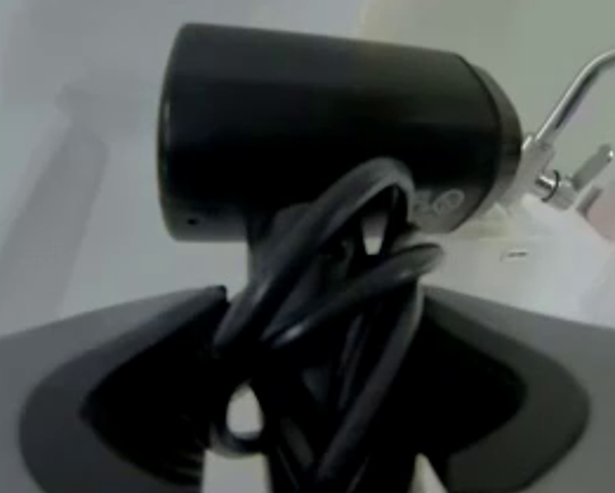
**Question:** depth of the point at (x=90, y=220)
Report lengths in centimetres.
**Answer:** Somewhere near 24 centimetres.

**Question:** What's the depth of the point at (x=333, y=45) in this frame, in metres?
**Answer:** About 0.10 metres from the camera.

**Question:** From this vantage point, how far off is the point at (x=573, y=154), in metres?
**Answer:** Close to 0.66 metres.

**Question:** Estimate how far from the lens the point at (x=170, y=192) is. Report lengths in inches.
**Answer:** Somewhere near 4 inches.

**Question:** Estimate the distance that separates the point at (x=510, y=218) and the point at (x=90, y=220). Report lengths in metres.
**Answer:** Around 0.42 metres.

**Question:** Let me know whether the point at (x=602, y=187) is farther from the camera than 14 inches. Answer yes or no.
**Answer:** yes

